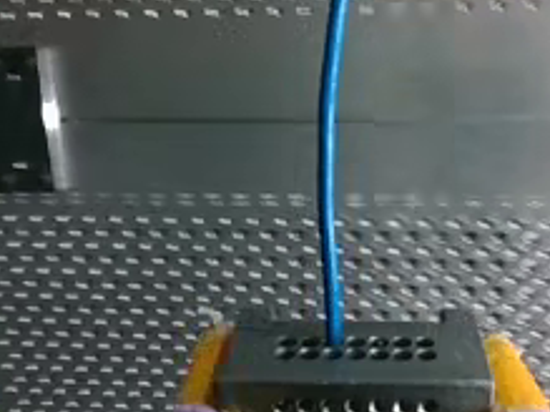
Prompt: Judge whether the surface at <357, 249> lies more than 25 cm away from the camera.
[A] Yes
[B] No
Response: [A] Yes

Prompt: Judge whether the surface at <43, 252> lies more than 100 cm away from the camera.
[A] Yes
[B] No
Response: [B] No

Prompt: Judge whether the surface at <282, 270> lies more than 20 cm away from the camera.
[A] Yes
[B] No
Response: [A] Yes

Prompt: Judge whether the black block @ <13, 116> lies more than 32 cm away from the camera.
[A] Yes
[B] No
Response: [A] Yes

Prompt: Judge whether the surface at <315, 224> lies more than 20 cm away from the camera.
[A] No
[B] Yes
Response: [B] Yes

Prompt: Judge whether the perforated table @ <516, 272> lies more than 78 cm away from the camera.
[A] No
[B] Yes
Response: [A] No

